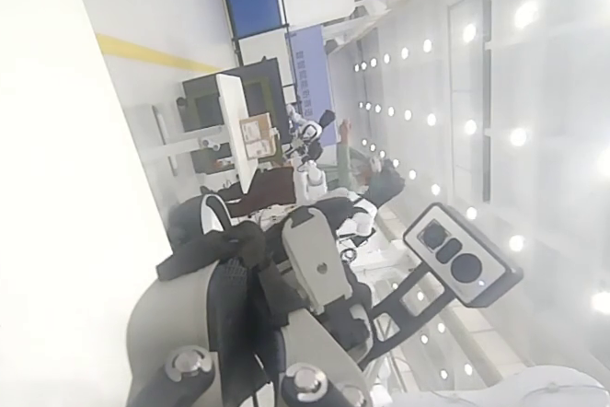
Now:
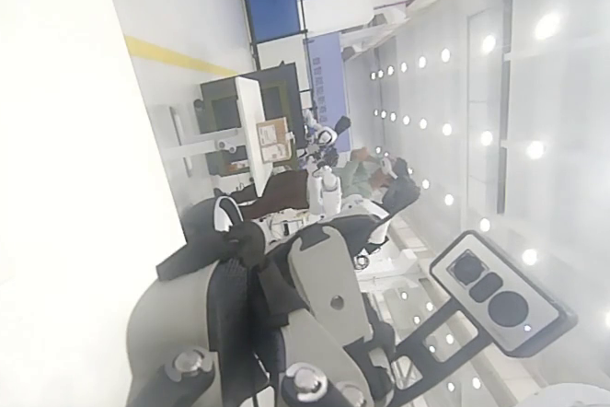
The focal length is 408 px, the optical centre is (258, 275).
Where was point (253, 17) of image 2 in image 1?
[234, 12]
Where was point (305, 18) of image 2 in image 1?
[286, 12]
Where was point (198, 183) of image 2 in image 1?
[184, 182]
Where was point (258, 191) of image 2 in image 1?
[244, 188]
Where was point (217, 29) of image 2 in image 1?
[198, 25]
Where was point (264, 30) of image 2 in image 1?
[245, 25]
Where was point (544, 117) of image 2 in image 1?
[526, 104]
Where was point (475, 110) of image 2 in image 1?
[458, 100]
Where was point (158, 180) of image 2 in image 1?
[138, 181]
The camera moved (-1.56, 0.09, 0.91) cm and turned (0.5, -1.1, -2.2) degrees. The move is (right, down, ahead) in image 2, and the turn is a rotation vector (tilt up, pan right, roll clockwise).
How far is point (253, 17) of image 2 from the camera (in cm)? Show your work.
Match in image 1: (234, 12)
Lens distortion: small
Without the rotation = (234, 12) rotated by (-0.5, 1.1, 2.2) degrees = (252, 17)
Disparity in x = 252 - 253 = -1 px, too small to triangulate
Depth ≈ 553.3 cm
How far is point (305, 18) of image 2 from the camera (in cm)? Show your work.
Match in image 1: (286, 12)
Lens distortion: small
Without the rotation = (286, 12) rotated by (-0.5, 1.1, 2.2) degrees = (304, 18)
Disparity in x = 304 - 305 = -1 px, too small to triangulate
Depth ≈ 573.3 cm
